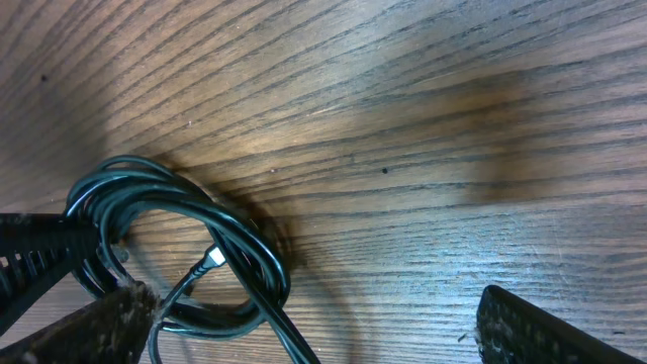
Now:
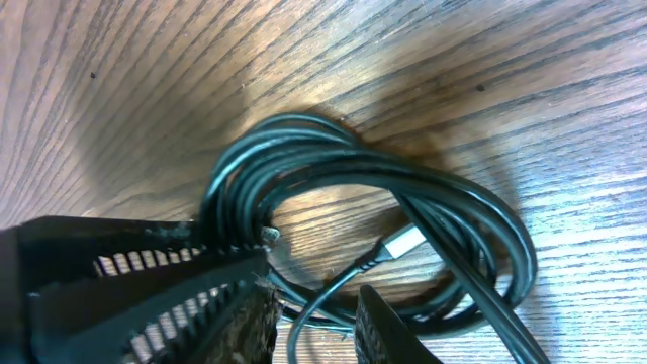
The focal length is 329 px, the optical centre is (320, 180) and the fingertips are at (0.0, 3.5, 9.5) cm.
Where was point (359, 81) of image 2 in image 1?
[290, 143]
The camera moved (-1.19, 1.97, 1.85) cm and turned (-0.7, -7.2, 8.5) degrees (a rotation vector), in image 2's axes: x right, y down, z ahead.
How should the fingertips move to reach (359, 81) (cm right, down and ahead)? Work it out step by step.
Same point in image 1: (290, 143)
Lens distortion: small
With the camera's turn undone = (290, 143) rotated by (0.7, 7.2, -8.5) degrees = (326, 141)
Shift in y = 141 - 81 = 60 px
Pixels from centre = 141 - 180 = -39 px
Depth = (focal length × move down - pixels from centre × move ahead) / shift = (329 × 1.97 - (-39) × 1.85) / 60 = (648.13 - (-72.15)) / 60 = 720.28 / 60 = 12.0 cm
Right of the camera = (x - centre x) × depth / focal length = (359 - 320) × 12.0 / 329 = 1.4 cm
Down from the camera = (y - centre y) × depth / focal length = (81 - 180) × 12.0 / 329 = -3.6 cm
Offset = (right, down, depth) - fingertips = (1.4, -3.6, 12.0) - (0.0, 3.5, 9.5) = (1.4, -7.1, 2.5) cm
If I closed now, would that point be between the fingertips? no
